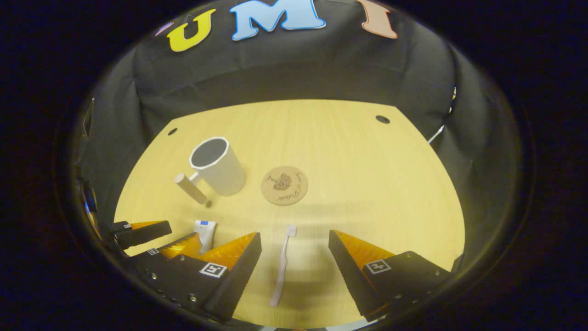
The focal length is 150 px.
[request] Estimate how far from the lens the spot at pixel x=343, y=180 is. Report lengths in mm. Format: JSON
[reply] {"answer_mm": 271}
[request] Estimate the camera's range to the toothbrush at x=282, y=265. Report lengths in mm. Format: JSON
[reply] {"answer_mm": 185}
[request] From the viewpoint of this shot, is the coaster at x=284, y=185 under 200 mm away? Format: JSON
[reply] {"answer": false}
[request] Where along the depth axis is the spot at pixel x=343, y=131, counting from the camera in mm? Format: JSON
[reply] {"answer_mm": 372}
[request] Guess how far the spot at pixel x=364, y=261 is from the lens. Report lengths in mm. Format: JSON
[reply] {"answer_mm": 82}
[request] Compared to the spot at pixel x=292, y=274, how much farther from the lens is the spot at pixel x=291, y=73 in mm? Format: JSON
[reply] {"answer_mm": 255}
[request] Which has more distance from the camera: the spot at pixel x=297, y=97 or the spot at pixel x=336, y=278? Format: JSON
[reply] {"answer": "spot at pixel x=297, y=97"}
